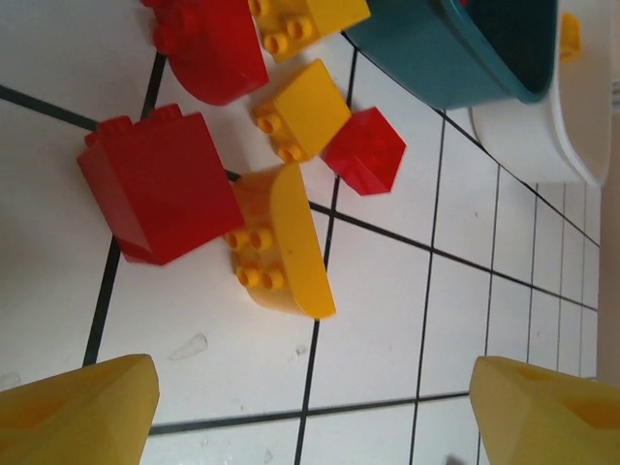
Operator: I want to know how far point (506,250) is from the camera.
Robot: 35.2 cm
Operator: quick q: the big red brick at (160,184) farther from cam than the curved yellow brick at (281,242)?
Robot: no
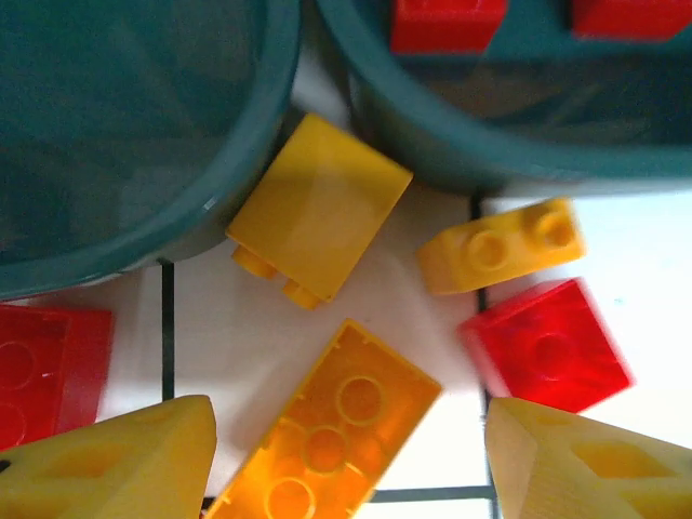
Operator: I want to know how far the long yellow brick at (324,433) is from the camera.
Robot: 11.5 cm
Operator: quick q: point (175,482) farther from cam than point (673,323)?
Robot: no
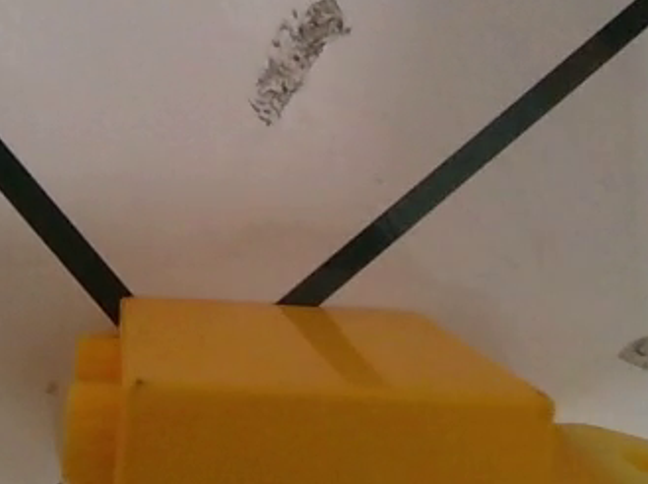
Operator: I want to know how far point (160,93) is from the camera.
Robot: 9.1 cm
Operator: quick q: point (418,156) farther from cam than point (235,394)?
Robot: yes
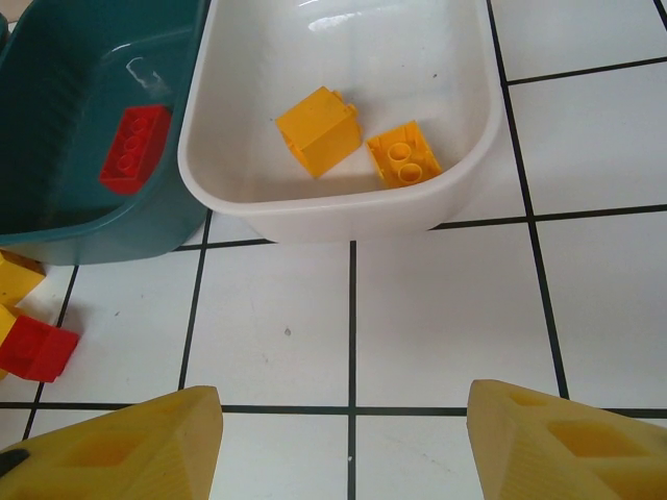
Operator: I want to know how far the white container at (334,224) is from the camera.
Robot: 21.1 cm
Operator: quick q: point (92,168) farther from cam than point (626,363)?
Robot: yes
